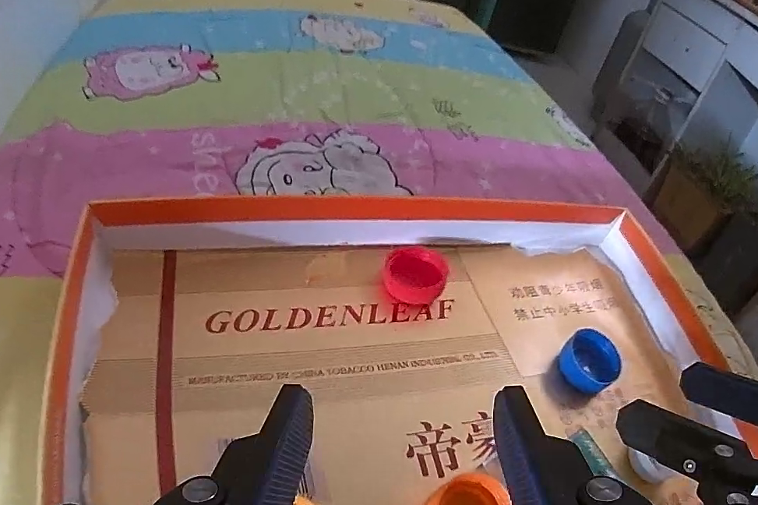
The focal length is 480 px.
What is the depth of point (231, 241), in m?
0.214
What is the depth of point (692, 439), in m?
0.135
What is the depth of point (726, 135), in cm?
123.8
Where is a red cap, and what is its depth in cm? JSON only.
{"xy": [413, 274], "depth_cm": 23.4}
